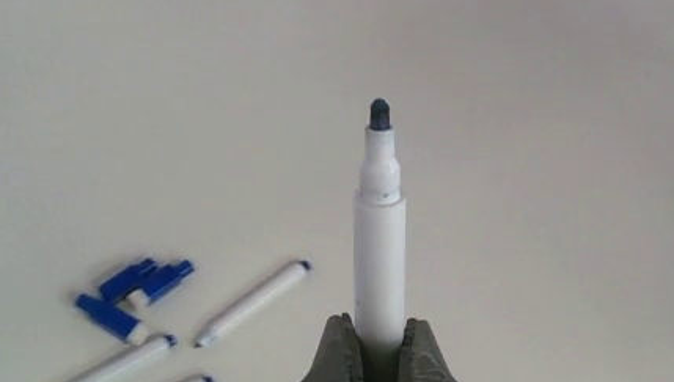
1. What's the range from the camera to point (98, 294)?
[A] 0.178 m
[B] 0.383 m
B
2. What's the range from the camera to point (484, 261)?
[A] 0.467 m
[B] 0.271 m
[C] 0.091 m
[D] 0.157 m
A
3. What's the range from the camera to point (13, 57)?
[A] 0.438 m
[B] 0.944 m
A
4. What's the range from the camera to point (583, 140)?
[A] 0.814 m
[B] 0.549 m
B
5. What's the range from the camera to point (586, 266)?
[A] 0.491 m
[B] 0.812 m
A
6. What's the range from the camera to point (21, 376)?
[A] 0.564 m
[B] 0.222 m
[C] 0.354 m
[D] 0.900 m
C
